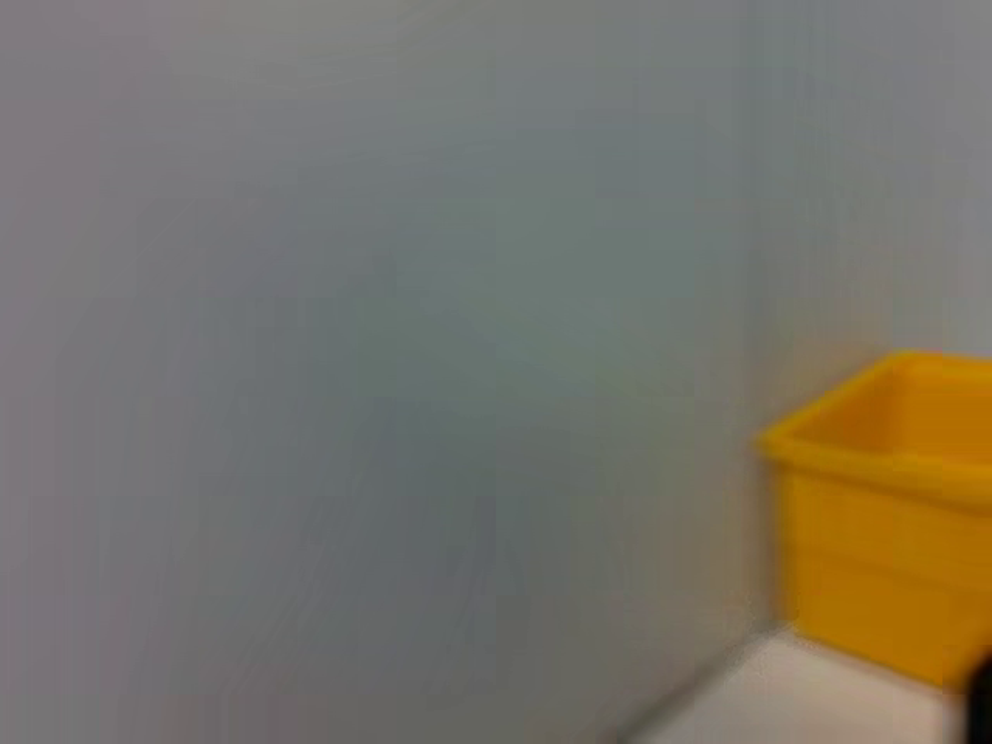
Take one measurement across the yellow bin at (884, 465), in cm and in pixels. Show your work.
Physical span: about 15.9 cm
Edges: (876, 366), (876, 661)
Apparent span = 661 - 366 = 295 px
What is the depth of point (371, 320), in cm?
31.4
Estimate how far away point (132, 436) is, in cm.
27.0
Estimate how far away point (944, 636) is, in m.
0.44
